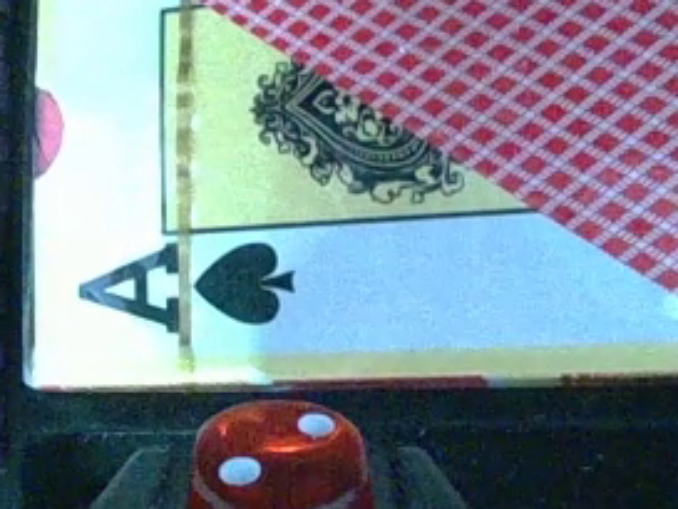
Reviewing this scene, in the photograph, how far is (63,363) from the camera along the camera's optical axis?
0.120 metres

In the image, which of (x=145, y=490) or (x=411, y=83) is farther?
(x=411, y=83)

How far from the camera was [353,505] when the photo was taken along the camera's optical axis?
0.089 meters

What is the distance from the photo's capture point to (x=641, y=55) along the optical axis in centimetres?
10.8

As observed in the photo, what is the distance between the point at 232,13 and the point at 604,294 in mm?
55

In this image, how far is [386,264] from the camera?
112 millimetres

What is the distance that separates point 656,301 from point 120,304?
6.1cm

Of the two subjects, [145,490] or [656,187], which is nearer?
[145,490]

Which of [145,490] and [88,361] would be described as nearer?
[145,490]

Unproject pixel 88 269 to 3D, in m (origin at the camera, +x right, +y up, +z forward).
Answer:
(-0.031, -0.002, 0.120)

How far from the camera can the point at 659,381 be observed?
4.32 inches

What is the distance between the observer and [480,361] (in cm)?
11.0

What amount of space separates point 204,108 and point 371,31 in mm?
22

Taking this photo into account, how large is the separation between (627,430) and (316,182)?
4.6 centimetres

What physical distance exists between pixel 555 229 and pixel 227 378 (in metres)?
0.041

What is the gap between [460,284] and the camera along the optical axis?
11.0cm

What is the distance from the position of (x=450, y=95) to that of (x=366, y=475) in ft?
0.148

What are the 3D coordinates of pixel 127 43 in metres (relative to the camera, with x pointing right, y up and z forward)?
(-0.027, 0.027, 0.121)

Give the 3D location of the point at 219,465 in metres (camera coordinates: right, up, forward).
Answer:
(-0.011, -0.019, 0.089)

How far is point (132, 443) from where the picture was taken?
0.125 metres

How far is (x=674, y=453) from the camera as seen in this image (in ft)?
0.379
